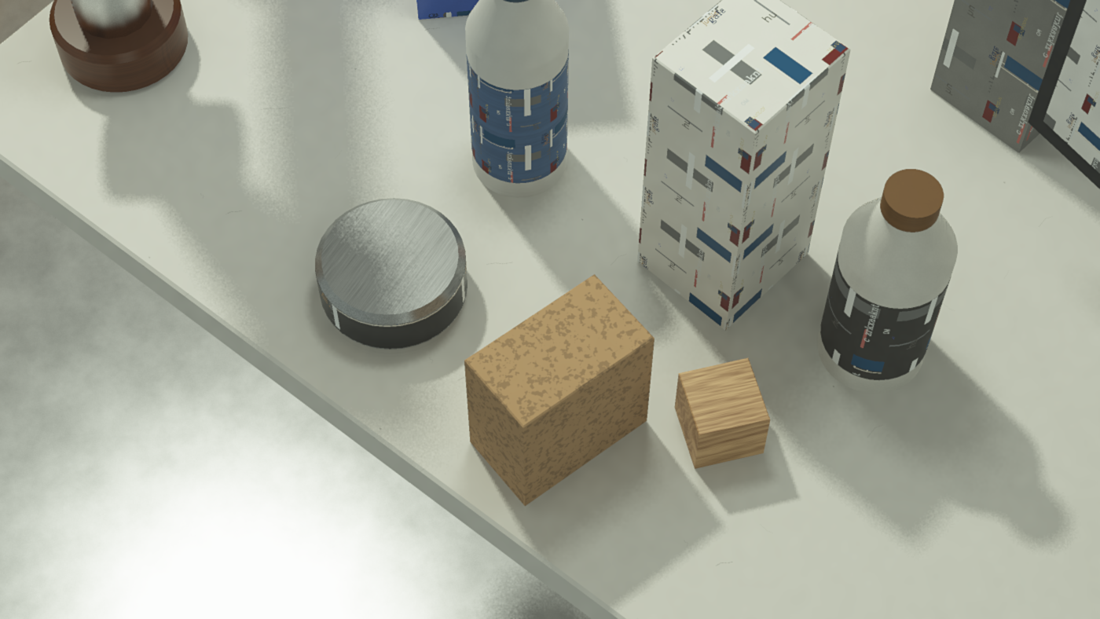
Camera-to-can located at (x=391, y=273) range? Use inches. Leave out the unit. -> 42.8
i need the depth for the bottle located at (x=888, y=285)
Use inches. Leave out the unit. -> 39.2
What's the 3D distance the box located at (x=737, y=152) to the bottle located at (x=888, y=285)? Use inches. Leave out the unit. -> 4.2
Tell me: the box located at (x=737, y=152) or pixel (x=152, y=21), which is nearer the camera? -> box located at (x=737, y=152)
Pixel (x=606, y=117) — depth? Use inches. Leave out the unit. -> 46.7
